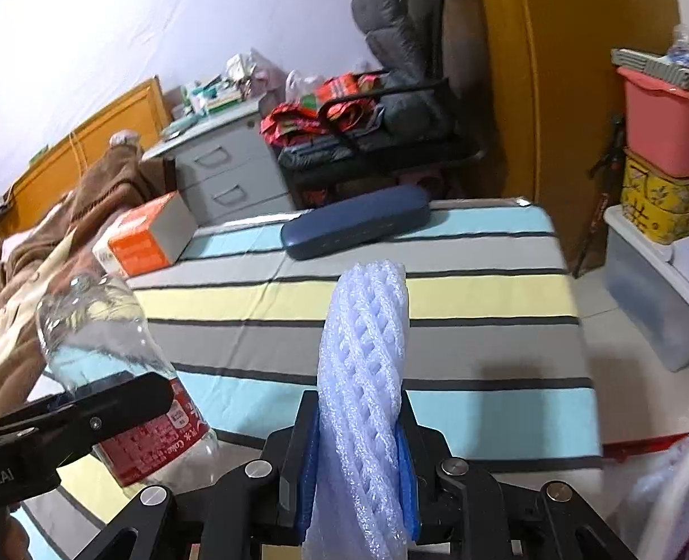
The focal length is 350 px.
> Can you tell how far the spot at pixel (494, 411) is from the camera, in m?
0.172m
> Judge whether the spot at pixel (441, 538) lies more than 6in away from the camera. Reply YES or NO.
NO
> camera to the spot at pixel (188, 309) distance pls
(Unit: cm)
32.6cm
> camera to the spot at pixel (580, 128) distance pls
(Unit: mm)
590mm
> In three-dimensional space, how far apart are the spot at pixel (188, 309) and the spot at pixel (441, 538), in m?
0.323m
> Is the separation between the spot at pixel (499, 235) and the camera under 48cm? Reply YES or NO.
YES
